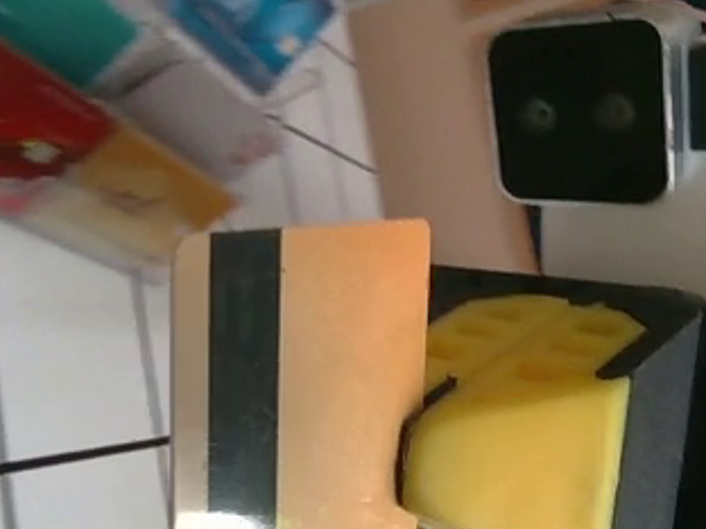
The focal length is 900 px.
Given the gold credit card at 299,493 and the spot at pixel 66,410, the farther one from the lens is the spot at pixel 66,410.
